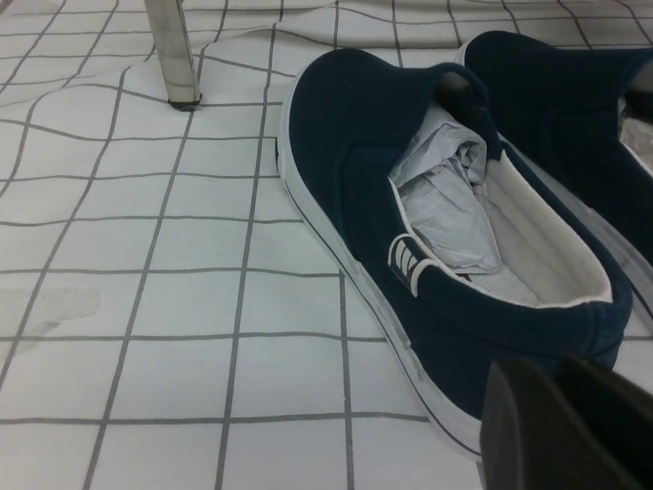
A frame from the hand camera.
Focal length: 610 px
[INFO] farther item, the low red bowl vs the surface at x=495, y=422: Not in frame
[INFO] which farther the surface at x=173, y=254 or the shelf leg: The shelf leg
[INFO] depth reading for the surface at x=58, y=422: 236 millimetres
